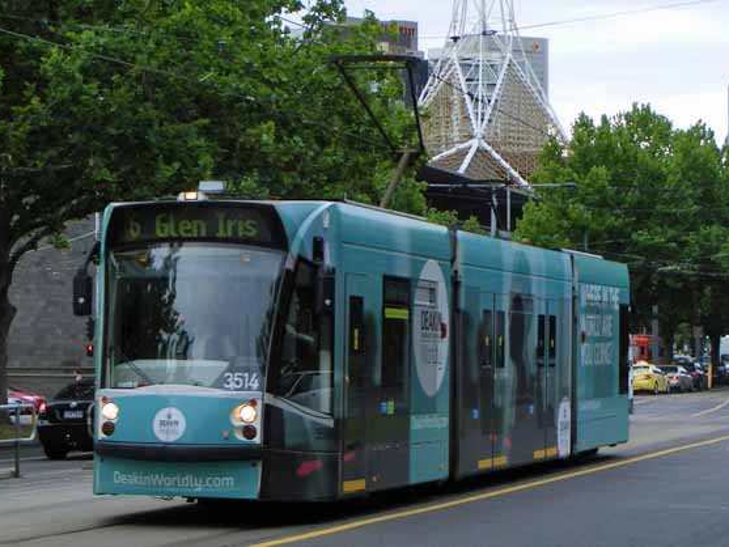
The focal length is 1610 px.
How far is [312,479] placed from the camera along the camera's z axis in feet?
46.8

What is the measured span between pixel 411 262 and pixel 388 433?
6.16 ft

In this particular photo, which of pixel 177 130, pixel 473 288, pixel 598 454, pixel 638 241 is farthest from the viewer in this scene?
pixel 638 241

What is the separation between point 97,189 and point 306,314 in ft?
61.9

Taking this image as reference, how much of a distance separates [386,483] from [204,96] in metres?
17.7

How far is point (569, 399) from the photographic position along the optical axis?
2233 centimetres

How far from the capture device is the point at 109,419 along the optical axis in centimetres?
1414

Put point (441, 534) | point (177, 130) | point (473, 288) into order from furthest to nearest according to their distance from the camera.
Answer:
point (177, 130) → point (473, 288) → point (441, 534)

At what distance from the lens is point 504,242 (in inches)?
776

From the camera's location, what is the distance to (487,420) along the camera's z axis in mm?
18867

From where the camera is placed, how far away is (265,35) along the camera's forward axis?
1336 inches

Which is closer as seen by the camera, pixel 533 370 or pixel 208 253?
pixel 208 253

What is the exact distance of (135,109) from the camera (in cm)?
3096

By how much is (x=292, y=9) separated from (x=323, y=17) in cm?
82

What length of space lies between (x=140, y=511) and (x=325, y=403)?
2840mm

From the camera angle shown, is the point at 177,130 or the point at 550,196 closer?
the point at 177,130

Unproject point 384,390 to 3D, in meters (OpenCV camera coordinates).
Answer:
(0.19, 1.15, 15.77)

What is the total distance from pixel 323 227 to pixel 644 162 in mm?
63924

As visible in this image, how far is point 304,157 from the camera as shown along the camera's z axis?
34.1 m

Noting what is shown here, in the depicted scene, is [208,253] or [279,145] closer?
[208,253]

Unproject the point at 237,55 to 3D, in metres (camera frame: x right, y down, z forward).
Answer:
(-2.56, -4.39, 32.36)

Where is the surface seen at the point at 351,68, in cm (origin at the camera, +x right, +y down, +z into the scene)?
(-28, -445, 3491)

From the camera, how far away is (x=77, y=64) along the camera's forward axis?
2980cm
